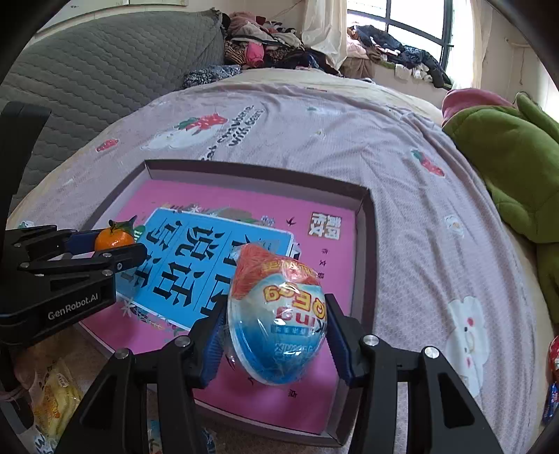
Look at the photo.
Q1. Which is further off, the spot at (331, 161) or the spot at (201, 267)?
A1. the spot at (331, 161)

Q2. How far is the spot at (329, 318) from me, looking through this camera (inches)?
A2. 4 inches

Q3. When you look at this picture and think about how far things are from the camera, which would you say is nearer, the spot at (154, 185) or the spot at (215, 151)?
A3. the spot at (154, 185)

Q4. How much distance separates the camera from the spot at (195, 277) (inches)?
A4. 7 inches

Q5. Find the depth of the spot at (238, 225). (Unit: inches)
A5. 8 inches

Q6. how far the spot at (201, 267) from the spot at (331, 161)
(Unit: inches)
A6. 9 inches

